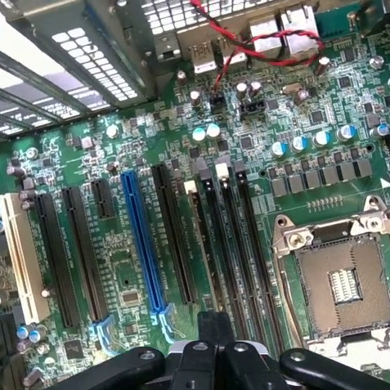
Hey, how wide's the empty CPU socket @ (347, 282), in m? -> 0.048 meters
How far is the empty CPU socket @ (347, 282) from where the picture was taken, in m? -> 0.199 meters
